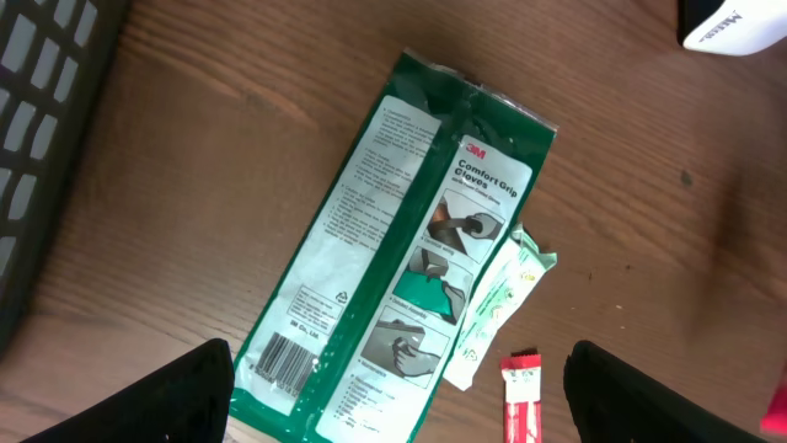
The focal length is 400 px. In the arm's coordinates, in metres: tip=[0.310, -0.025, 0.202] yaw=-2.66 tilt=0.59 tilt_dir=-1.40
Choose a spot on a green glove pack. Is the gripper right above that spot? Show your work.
Green glove pack: pixel (348, 348)
Where the gripper would land: (339, 296)
Error right in the picture ≈ 0.007 m
Error up in the picture ≈ -0.035 m
Picture right, in the arm's axes = (cos(yaw), sin(yaw)) = (cos(-2.66), sin(-2.66)) = (-0.886, -0.463)
Picture up, in the arm's axes = (-sin(yaw), cos(yaw)) = (0.463, -0.886)
Move = error right × picture right + error up × picture up = 0.007 × (-0.886, -0.463) + (-0.035) × (0.463, -0.886) = (-0.022, 0.028) m
Target = tip + move = (0.310, -0.025) + (-0.022, 0.028) = (0.288, 0.003) m
Distance to move = √((-0.022)² + 0.028²) = 0.036 m
Lined up (within 0.02 m)? 0.036 ≥ 0.02, so no
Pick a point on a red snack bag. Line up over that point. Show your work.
Red snack bag: pixel (520, 368)
Where the gripper would land: (339, 296)
Error right in the picture ≈ 0.146 m
Error up in the picture ≈ -0.058 m
Picture right, in the arm's axes = (cos(yaw), sin(yaw)) = (cos(-2.66), sin(-2.66)) = (-0.886, -0.463)
Picture up, in the arm's axes = (-sin(yaw), cos(yaw)) = (0.463, -0.886)
Move = error right × picture right + error up × picture up = 0.146 × (-0.886, -0.463) + (-0.058) × (0.463, -0.886) = (-0.156, -0.016) m
Target = tip + move = (0.310, -0.025) + (-0.156, -0.016) = (0.154, -0.041) m
Distance to move = √((-0.156)² + (-0.016)²) = 0.157 m
Lined up before the move (within 0.02 m)? 0.157 ≥ 0.02, so no
